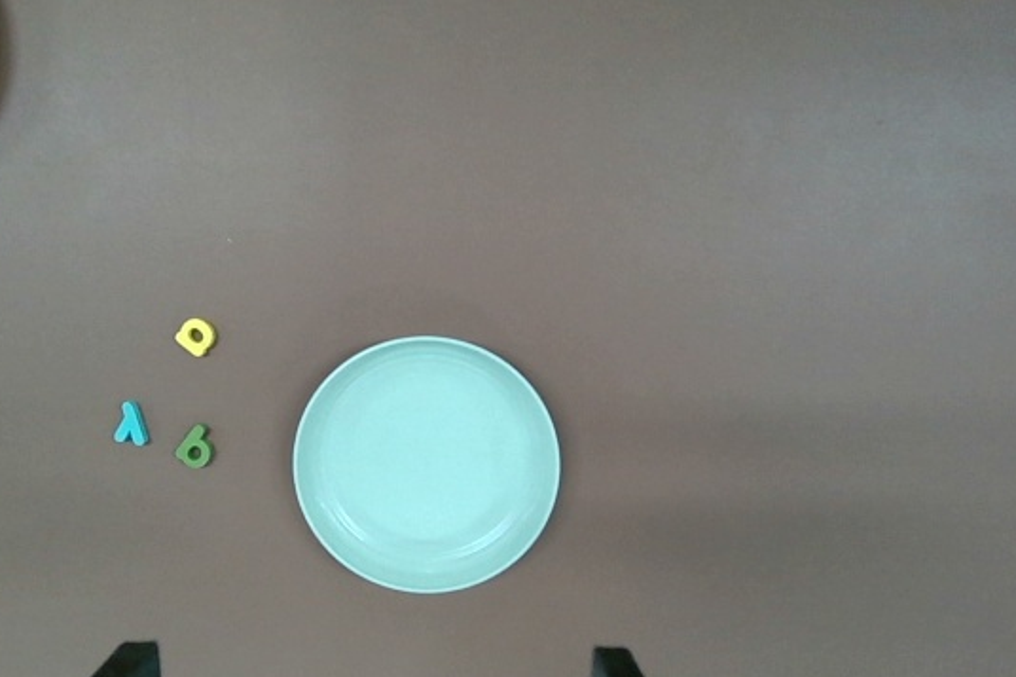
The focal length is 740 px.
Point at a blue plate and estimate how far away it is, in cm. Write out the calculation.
Pixel: (429, 457)
Endpoints: (294, 465), (558, 465)
Size in pixels = 558 - 294 = 264 px
Actual size ~ 19.6 cm
Distance = focal length * actual size / size in pixels = 740 * 19.6 / 264 = 54.9 cm
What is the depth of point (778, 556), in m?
0.577
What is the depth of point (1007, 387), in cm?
54.6
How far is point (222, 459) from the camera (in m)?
0.575
